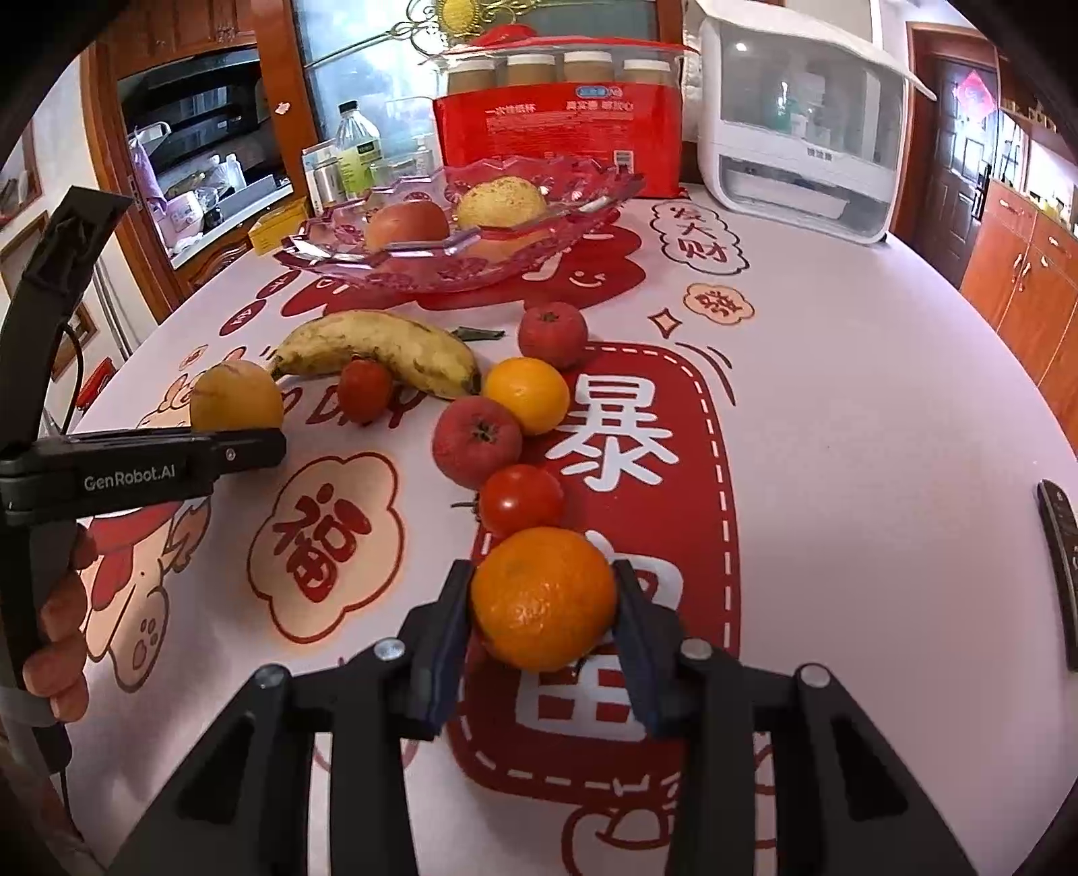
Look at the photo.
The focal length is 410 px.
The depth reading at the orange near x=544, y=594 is 95 millimetres.
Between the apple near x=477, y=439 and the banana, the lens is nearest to the apple.
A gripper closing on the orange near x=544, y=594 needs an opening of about 37 millimetres.
